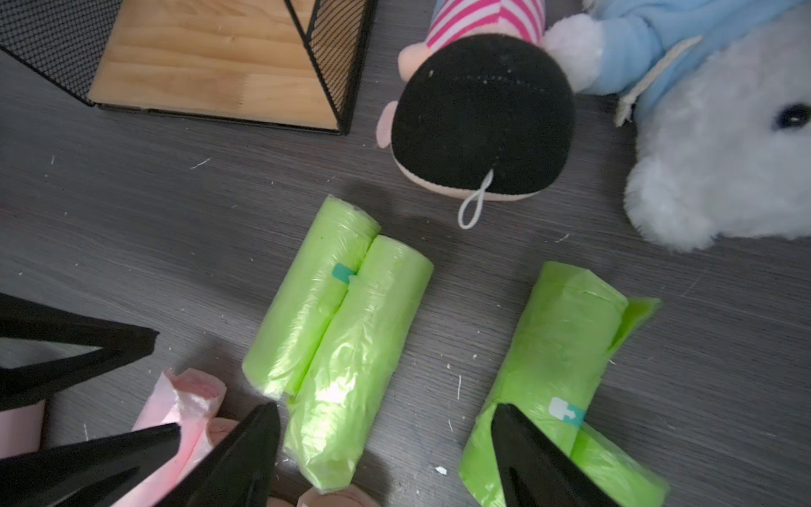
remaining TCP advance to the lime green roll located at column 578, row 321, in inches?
About 2.8 inches.
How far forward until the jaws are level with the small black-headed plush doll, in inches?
Looks like 4.1 inches.
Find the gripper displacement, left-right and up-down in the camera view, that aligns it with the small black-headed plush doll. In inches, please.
Needs 1.8 inches to the right and 3.0 inches up to point at the small black-headed plush doll.
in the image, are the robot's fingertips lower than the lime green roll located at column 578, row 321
Yes.
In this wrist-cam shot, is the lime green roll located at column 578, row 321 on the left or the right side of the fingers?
Right, as far as I can tell.
